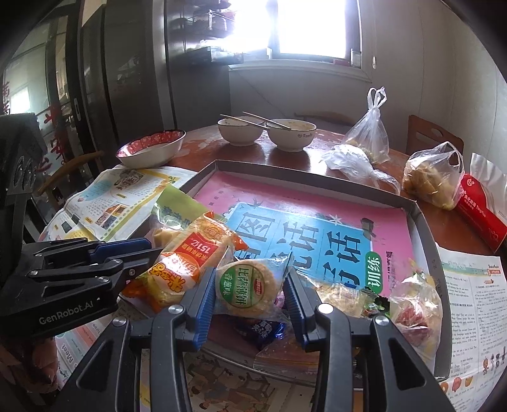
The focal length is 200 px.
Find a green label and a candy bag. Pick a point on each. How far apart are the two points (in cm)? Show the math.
Green label: at (241, 284), depth ≈ 10.5 cm
Candy bag: at (201, 245), depth ≈ 13.9 cm
Difference across the image ≈ 3.6 cm
Depth difference = 13.9 - 10.5 = 3.4 cm
Total distance = √(difference across the image² + depth difference²) = √(3.6² + 3.4²) = 5.0 cm
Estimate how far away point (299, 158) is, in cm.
38.5
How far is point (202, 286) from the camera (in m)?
0.097
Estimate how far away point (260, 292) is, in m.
0.102
